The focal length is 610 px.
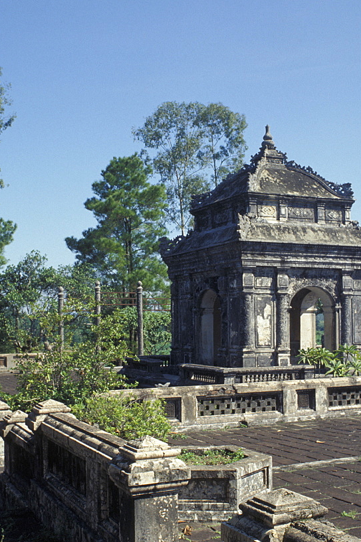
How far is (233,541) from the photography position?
327cm

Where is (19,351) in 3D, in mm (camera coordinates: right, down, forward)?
(-2635, 1312, 10019)

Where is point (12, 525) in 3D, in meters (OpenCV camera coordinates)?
(-1.83, 2.78, 6.61)

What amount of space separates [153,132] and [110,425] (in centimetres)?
3634

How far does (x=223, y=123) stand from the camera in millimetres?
42263

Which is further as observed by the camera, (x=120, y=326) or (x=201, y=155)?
(x=201, y=155)

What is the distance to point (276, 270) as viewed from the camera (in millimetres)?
18830

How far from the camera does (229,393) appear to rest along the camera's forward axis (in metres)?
11.9

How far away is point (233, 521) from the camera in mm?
3385

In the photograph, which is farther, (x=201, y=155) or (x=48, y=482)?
(x=201, y=155)

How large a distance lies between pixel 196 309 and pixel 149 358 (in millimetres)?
3249

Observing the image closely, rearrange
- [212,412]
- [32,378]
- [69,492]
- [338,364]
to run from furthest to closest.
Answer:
[338,364] → [212,412] → [32,378] → [69,492]

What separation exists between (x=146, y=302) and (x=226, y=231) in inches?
703

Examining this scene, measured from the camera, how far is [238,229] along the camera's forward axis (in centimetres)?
1848

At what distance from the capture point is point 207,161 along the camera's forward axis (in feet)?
139

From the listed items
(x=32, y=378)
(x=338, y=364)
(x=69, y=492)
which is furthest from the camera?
(x=338, y=364)

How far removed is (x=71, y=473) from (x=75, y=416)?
1.62 meters

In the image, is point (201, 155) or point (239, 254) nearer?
point (239, 254)

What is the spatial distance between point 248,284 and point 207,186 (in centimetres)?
2405

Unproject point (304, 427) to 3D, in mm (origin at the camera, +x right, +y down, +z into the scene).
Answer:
(2351, 2976, 11594)

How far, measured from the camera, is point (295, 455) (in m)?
8.97

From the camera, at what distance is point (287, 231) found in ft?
63.2

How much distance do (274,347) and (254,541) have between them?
51.8 ft
